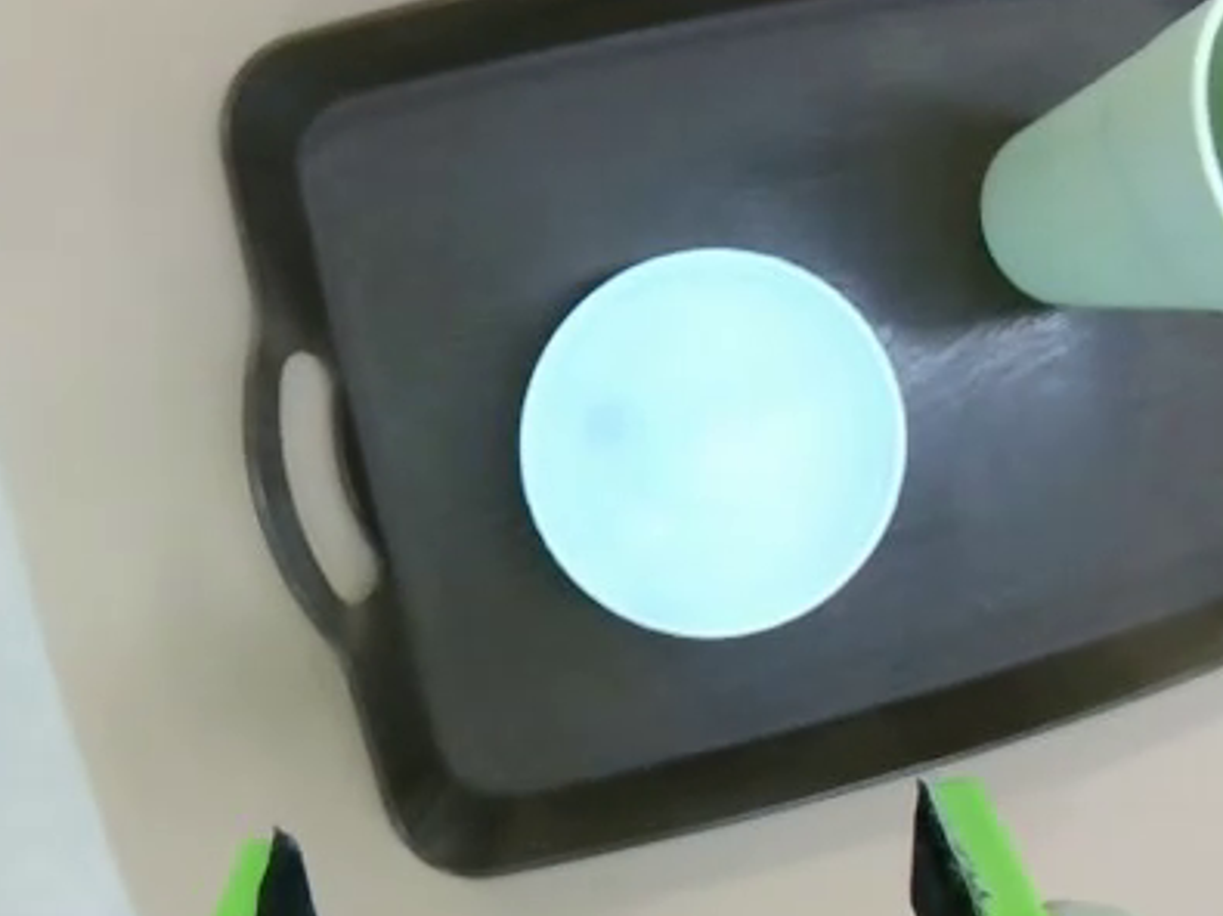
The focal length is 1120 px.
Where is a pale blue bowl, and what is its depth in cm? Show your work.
Pixel: (713, 437)
Edges: (521, 444), (905, 444)
Span in the image = 905 − 521 = 384 px
True span ≈ 12.3 cm
Depth = focal length × true span ÷ span in the image = 1120 × 12.3 ÷ 384 = 35.9 cm
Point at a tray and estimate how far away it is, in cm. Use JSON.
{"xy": [1131, 496], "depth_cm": 40.9}
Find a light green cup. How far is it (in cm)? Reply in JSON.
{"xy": [1131, 196], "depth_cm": 26.6}
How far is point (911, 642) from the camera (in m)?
0.399
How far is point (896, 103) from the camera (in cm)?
38.8
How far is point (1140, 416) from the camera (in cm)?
40.8
